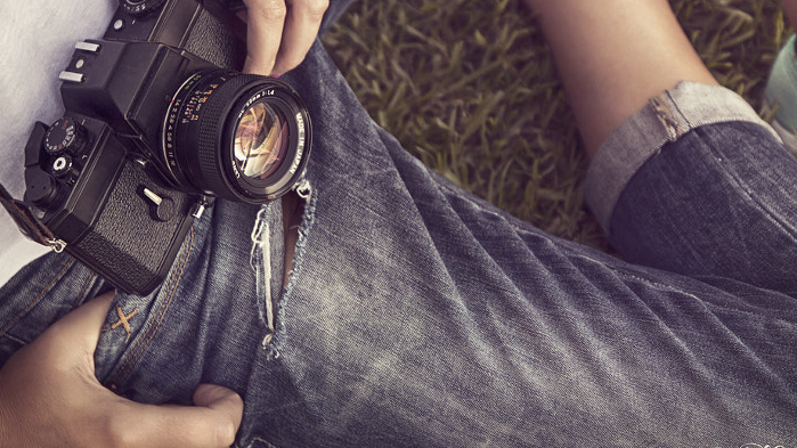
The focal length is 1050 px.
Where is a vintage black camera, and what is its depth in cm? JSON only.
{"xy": [160, 127], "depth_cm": 44.6}
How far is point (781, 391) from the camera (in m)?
0.506
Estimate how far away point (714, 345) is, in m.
0.513
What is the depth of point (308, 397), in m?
0.495
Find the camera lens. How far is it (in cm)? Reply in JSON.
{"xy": [236, 136], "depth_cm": 44.2}
